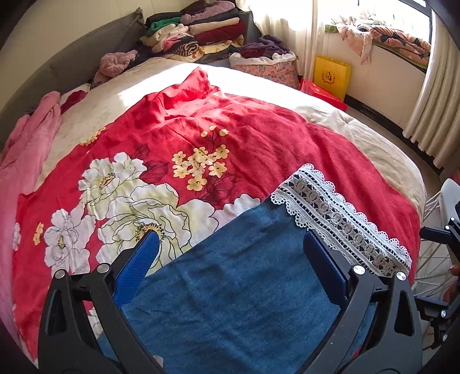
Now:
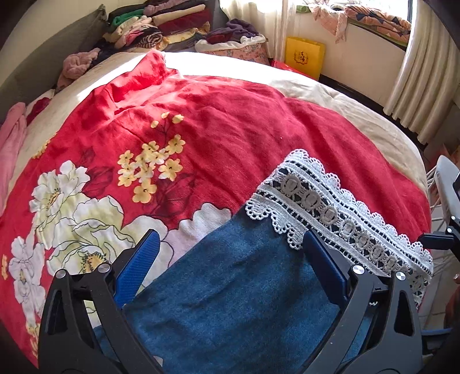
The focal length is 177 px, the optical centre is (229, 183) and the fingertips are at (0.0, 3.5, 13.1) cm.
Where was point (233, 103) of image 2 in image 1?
[265, 125]
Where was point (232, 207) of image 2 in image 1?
[261, 197]
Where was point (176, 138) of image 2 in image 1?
[221, 147]
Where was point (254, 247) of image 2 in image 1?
[273, 220]
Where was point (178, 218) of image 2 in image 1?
[223, 202]
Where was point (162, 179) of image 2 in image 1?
[211, 175]
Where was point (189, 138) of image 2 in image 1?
[232, 148]
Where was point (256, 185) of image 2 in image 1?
[278, 184]
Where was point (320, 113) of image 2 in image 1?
[331, 137]
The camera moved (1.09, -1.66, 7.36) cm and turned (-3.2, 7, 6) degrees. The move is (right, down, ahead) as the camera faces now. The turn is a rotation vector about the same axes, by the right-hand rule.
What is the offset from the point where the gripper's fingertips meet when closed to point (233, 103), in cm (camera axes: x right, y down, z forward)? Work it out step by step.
In image 1: (265, 125)
Lens distortion: small
With the camera's turn undone = (265, 125) rotated by (3.2, -7, -6) degrees = (237, 112)
Parallax in y = 112 - 103 = 9 px, too small to triangulate
Depth ≈ 20.9 cm
Right of the camera ≈ 0.4 cm
Down from the camera ≈ -10.1 cm
From the fingertips = (right, down, depth) - fingertips = (0.4, -10.1, 20.9) - (0.0, 3.5, 13.1) = (0.4, -13.6, 7.8) cm
Would closing now pinch that exact spot? no
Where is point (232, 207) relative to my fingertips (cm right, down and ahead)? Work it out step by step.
In image 1: (261, 197)
Lens distortion: small
With the camera's turn undone = (261, 197) rotated by (3.2, -7, -6) degrees = (240, 185)
Parallax in y = 185 - 207 = -22 px
Pixels from centre = 185 - 183 = 2 px
Depth = (focal length × move down - pixels from centre × move ahead) / parallax = (177 × (-1.66) - 2 × 7.36) / (-22) = (-293.82 - 14.72) / (-22) = -308.54 / (-22) = 14.0 cm
Right of the camera = (x - centre x) × depth / focal length = (232 - 229) × 14.0 / 177 = 0.2 cm
Down from the camera = (y - centre y) × depth / focal length = (207 - 183) × 14.0 / 177 = 1.9 cm
From the fingertips = (right, down, depth) - fingertips = (0.2, 1.9, 14.0) - (0.0, 3.5, 13.1) = (0.2, -1.6, 0.9) cm
Would closing now pinch that exact spot? maybe
